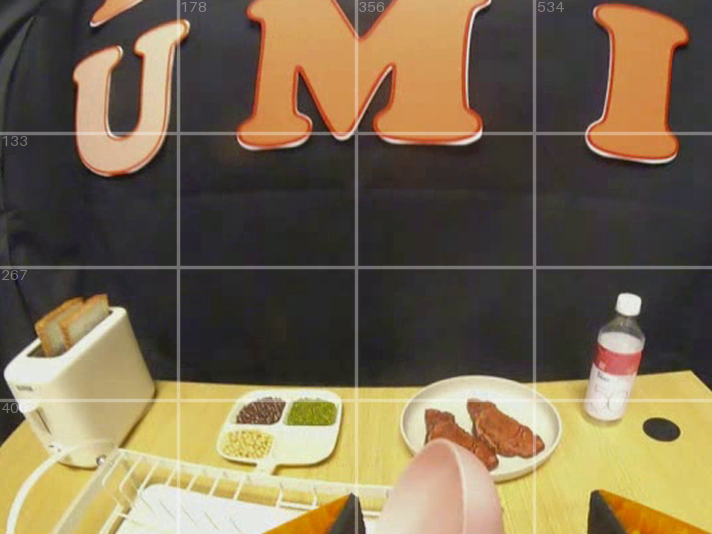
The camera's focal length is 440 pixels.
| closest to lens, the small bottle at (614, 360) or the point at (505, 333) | the small bottle at (614, 360) |
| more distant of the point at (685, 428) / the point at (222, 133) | the point at (222, 133) |
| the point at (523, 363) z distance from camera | 632 mm |
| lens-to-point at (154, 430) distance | 518 mm |
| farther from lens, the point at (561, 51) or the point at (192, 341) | the point at (192, 341) |
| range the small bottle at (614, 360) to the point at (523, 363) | 222 mm |
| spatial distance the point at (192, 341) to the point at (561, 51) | 775 mm |
